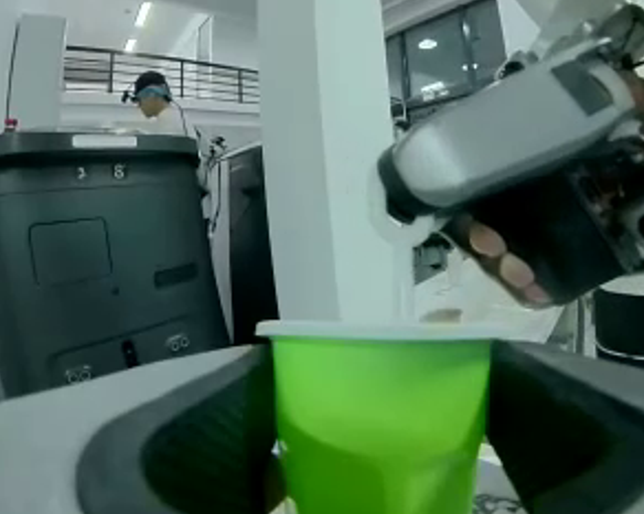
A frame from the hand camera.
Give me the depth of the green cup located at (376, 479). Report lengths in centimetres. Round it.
8 centimetres

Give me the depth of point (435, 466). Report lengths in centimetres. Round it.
8 centimetres

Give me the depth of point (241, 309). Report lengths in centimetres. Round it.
126 centimetres

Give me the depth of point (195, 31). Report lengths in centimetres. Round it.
518 centimetres

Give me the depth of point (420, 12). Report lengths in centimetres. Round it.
465 centimetres

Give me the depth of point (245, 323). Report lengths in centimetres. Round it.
126 centimetres

